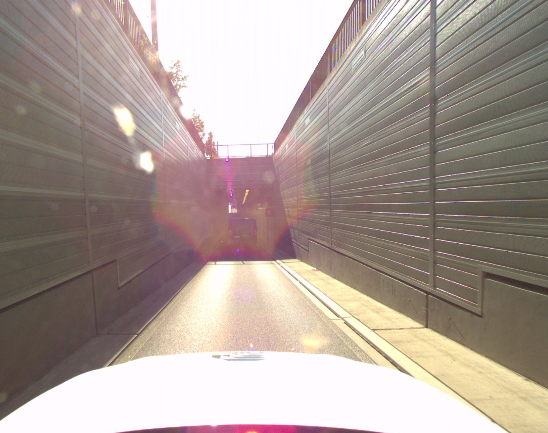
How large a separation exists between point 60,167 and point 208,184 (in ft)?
67.0

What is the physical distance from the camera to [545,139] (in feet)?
10.5

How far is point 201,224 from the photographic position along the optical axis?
1790 centimetres

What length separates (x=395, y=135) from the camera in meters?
5.81

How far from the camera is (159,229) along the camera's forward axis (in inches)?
331

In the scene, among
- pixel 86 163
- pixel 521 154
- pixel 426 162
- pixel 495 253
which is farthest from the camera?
pixel 426 162

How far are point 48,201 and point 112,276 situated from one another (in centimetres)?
209

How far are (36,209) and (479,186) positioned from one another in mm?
4860

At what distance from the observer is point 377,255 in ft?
21.8

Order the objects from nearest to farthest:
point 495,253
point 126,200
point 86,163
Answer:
point 495,253 → point 86,163 → point 126,200

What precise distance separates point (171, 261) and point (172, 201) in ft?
6.83

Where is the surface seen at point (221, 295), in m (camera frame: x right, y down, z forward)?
(-1.25, 1.81, 7.23)

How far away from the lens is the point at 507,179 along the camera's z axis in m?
3.59

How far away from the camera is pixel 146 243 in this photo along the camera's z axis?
280 inches

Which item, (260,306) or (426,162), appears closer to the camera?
(426,162)

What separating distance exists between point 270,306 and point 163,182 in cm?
500

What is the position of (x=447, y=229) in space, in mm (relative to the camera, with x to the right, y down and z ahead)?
(2211, 175, 4520)

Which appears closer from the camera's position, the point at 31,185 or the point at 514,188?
the point at 31,185

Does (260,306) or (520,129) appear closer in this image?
(520,129)

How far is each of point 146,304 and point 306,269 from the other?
6.42 metres

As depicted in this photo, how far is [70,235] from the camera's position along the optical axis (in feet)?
12.5

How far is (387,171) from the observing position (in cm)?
612

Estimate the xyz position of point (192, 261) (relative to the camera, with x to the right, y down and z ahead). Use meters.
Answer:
(-3.74, 1.99, 13.91)
